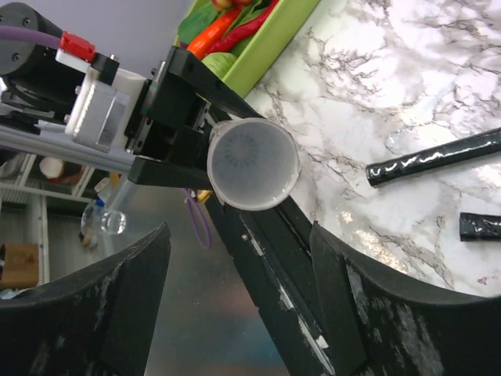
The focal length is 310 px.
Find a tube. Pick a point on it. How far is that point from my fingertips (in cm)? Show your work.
Where the fingertips would meet: at (239, 230), depth ≈ 14.9 cm
Tube: at (484, 144), depth ≈ 30.3 cm
Forward = object depth - fingertip depth = 30.3 - 14.9 = 15.4 cm
Right of the fingertips ≈ 23.7 cm
Down from the fingertips ≈ -6.5 cm
Total distance = sqrt(forward^2 + right^2 + down^2) = sqrt(15.4^2 + 23.7^2 + (-6.5)^2) = 29.0 cm
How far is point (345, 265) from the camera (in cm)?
9.2
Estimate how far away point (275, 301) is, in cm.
46.4
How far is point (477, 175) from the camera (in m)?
0.321
